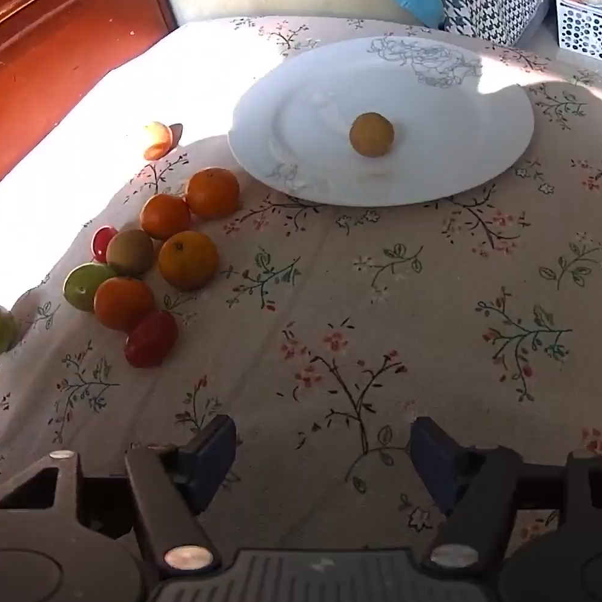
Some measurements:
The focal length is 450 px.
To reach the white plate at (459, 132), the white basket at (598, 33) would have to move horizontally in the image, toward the left.
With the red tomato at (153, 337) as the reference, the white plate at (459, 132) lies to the right in the picture.
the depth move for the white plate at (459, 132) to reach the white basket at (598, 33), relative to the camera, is farther
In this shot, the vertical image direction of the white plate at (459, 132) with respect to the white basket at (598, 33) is down.
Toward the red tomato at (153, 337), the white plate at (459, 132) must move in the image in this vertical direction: down.
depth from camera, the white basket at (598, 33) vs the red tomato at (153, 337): farther
